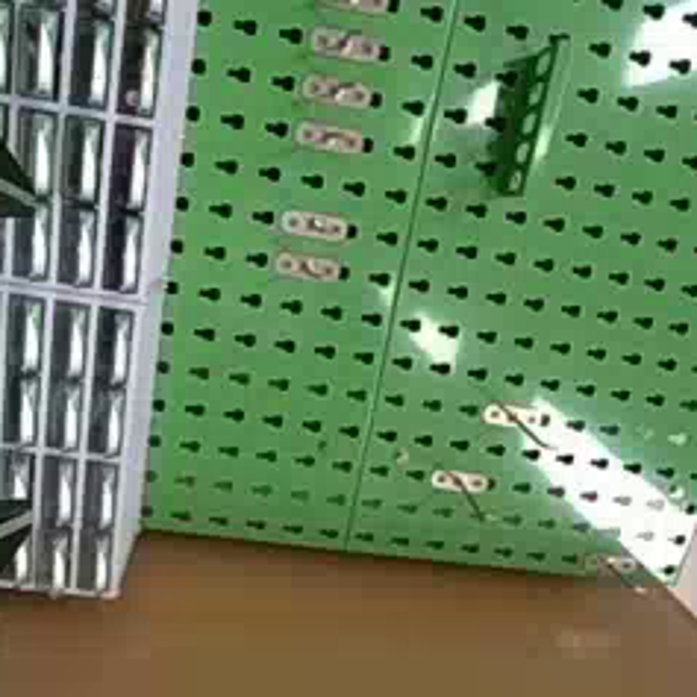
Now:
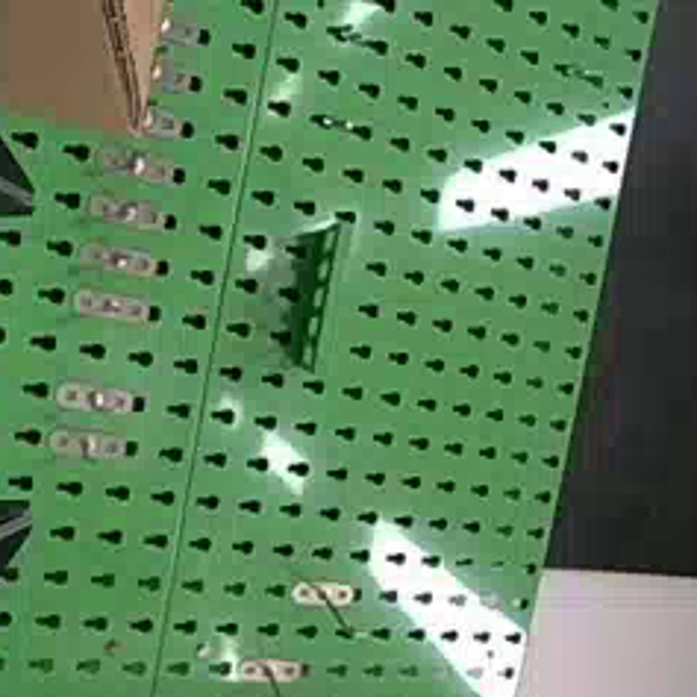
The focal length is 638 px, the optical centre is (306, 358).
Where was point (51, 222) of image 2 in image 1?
[276, 57]
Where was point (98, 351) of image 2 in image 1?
[317, 181]
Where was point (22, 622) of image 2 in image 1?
[251, 419]
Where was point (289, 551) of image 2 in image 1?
[483, 375]
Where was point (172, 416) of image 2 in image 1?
[381, 243]
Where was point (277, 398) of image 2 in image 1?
[480, 228]
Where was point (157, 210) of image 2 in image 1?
[372, 41]
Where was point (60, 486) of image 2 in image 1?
[283, 304]
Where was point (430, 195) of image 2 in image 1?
[654, 10]
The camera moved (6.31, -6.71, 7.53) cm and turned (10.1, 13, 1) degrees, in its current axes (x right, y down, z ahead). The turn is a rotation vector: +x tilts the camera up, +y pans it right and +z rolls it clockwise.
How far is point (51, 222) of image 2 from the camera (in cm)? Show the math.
In image 1: (276, 57)
Lens distortion: small
Without the rotation = (276, 57) rotated by (-10.1, -13, -1) degrees = (129, 179)
Parallax in x = 129 - 51 = 78 px
Pixels from centre = 129 - 306 = -177 px
Depth = (focal length * move right - pixels from centre * move ahead) / parallax = (638 * 6.31 - (-177) * 7.53) / 78 = (4025.78 - (-1332.81)) / 78 = 5358.59 / 78 = 68.7 cm
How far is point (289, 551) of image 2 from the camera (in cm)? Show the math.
In image 1: (483, 375)
Lens distortion: small
Without the rotation = (483, 375) rotated by (-10.1, -13, -1) degrees = (337, 485)
Parallax in y = 485 - 551 = -66 px
Pixels from centre = 485 - 358 = 127 px
Depth = (focal length * move down - pixels from centre * move ahead) / parallax = (638 * (-6.71) - 127 * 7.53) / (-66) = (-4280.98 - 956.31) / (-66) = -5237.29 / (-66) = 79.4 cm
